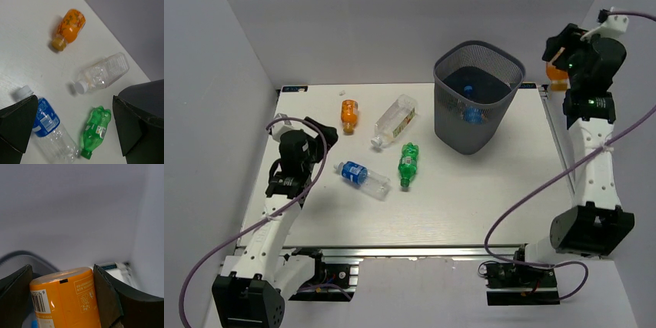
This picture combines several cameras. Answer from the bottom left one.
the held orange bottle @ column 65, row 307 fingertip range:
2.0 inches
